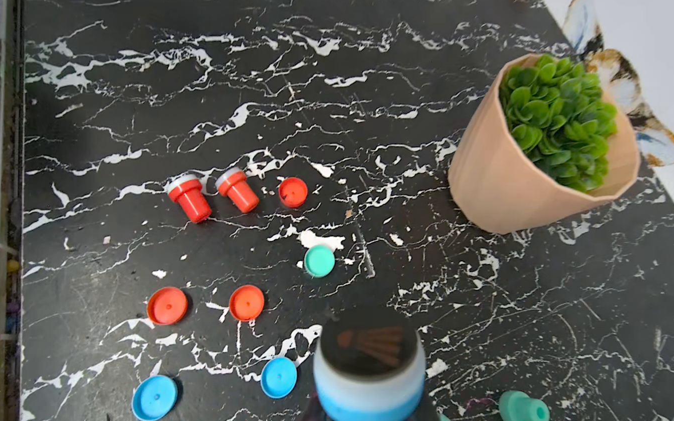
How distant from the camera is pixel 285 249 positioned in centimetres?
30.6

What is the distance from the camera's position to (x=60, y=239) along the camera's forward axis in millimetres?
285

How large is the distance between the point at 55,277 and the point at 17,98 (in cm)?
16.4

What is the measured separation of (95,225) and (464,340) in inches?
12.71

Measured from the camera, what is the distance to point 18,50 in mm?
345

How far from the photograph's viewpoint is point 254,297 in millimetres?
285

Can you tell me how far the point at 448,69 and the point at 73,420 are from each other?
474mm

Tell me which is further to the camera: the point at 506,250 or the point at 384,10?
the point at 384,10

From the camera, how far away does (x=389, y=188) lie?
0.344 meters

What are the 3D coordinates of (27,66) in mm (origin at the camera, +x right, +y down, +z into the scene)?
(-278, -123, 336)

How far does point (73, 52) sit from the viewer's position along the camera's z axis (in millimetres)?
348

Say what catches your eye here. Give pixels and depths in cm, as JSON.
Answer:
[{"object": "blue stamp", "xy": [369, 392], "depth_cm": 7.1}]

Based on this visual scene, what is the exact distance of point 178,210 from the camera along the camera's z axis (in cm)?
30.5

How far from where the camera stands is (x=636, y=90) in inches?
17.33

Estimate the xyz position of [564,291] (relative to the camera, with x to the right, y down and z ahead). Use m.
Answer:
(0.240, 0.080, 0.330)

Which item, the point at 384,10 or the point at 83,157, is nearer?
the point at 83,157

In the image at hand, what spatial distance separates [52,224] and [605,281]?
52.4cm

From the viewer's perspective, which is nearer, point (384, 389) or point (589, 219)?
point (384, 389)
